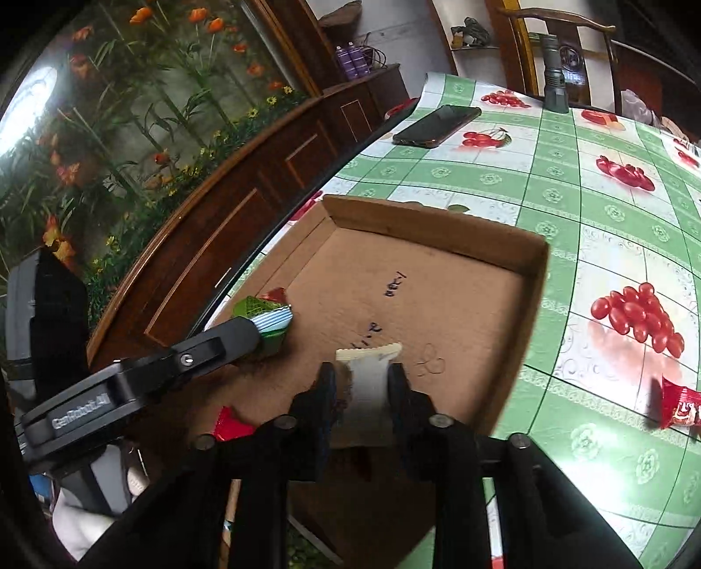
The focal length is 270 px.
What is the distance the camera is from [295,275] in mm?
250

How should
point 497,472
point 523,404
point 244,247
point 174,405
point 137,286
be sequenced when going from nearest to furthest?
point 497,472, point 523,404, point 174,405, point 137,286, point 244,247

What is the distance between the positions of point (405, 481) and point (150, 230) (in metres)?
0.983

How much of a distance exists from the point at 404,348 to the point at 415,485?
0.279ft

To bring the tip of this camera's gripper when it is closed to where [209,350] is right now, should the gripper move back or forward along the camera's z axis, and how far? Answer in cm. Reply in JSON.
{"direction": "back", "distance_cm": 3.1}

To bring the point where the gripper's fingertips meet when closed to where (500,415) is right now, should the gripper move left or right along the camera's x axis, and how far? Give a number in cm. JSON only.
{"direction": "right", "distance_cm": 6.1}

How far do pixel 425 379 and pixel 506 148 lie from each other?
294mm

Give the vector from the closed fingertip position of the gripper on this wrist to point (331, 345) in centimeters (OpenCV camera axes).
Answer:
(-2.0, -0.5, 6.1)

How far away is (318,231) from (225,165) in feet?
2.669

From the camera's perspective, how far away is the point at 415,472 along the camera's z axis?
64 mm

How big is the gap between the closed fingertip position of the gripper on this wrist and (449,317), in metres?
0.075

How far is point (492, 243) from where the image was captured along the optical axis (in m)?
0.163

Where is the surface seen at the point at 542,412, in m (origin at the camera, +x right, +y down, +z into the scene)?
(0.103, 0.062, 0.116)

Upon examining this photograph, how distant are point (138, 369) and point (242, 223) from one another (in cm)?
99.2

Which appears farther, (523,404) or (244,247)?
(244,247)

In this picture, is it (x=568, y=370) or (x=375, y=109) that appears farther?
(x=375, y=109)

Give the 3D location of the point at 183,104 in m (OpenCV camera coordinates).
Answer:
(-0.645, -0.732, 0.638)

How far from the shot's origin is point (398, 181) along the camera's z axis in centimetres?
28.4

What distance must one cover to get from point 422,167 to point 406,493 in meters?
0.317

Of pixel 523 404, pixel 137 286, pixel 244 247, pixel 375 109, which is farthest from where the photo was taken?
pixel 375 109

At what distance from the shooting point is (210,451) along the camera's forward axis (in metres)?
0.061

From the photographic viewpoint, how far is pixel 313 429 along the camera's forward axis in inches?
3.02

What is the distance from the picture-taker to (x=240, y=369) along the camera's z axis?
0.209 m

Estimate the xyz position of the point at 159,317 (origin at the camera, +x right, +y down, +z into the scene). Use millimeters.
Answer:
(-687, 56, 752)

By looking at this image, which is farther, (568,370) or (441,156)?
(441,156)

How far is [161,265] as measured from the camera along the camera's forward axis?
721 mm

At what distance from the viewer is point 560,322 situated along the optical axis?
5.39 inches
